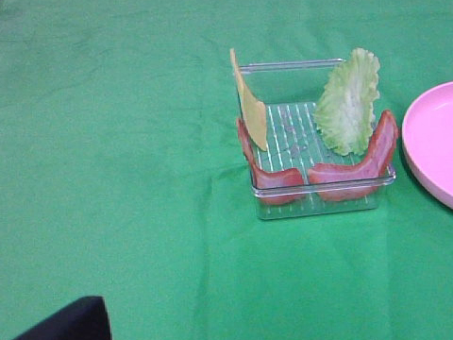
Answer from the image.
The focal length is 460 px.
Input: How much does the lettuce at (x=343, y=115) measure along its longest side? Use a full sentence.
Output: From one end to the other, the lettuce at (x=343, y=115) is roughly 10.9 cm.
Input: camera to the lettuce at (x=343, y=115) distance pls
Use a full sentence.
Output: Judging by eye, the lettuce at (x=343, y=115) is 49.3 cm from the camera.
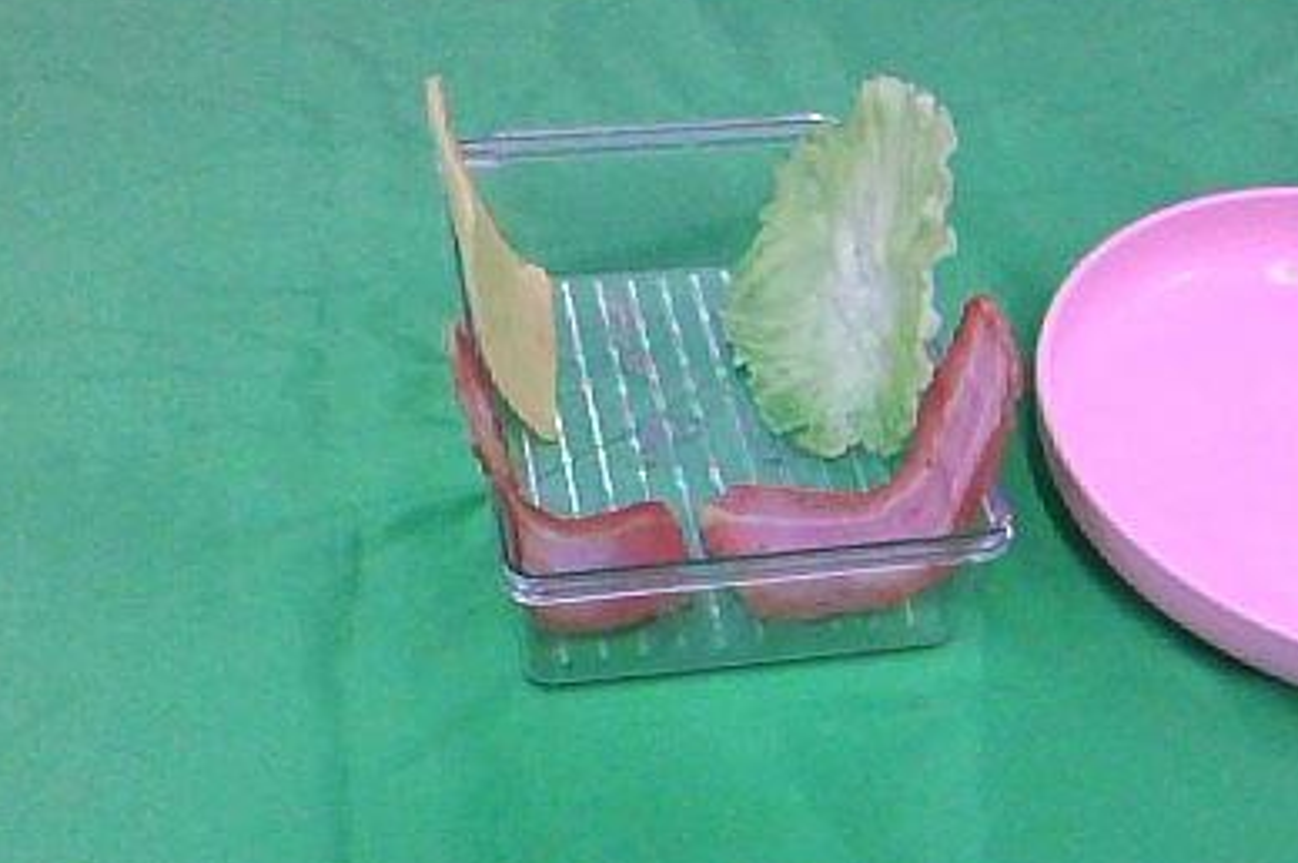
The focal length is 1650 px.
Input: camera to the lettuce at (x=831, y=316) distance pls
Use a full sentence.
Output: Judging by eye, the lettuce at (x=831, y=316) is 49.3 cm from the camera.
